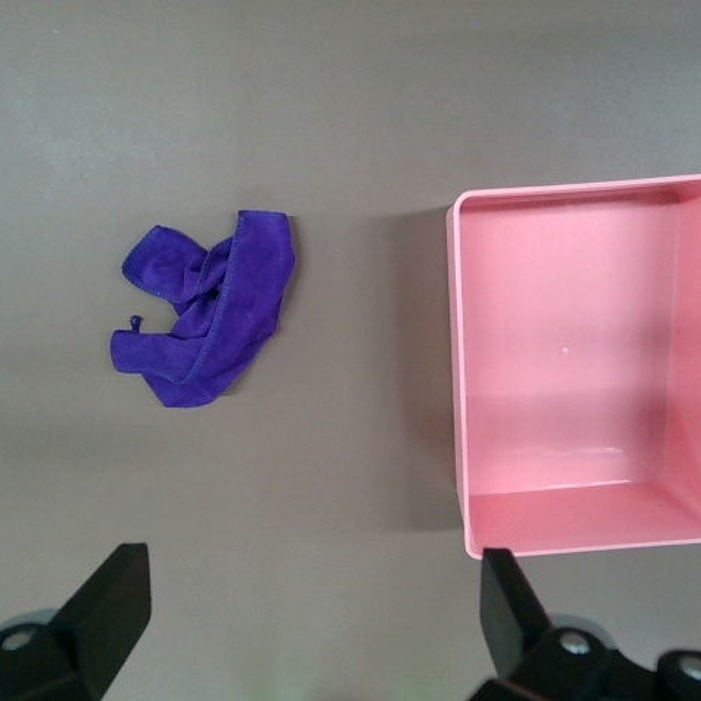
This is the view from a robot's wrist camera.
1. Measure how far the purple cloth near (224, 291) is from the gripper's fingertips. (in cm)
37.8 cm
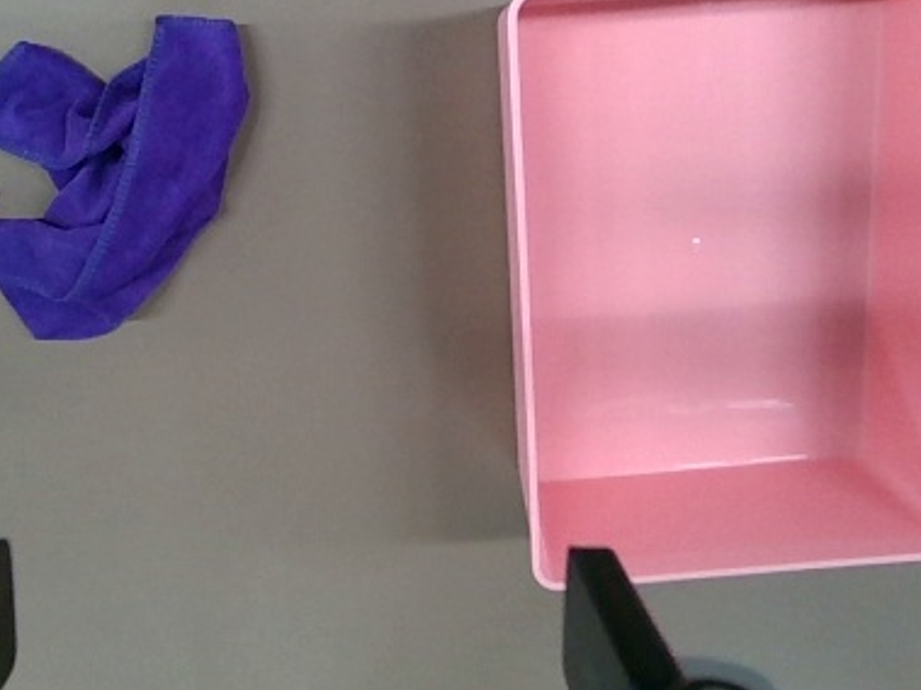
2. Measure how far the purple cloth near (130, 146) is from the gripper's fingertips. (in cm)
38.3 cm
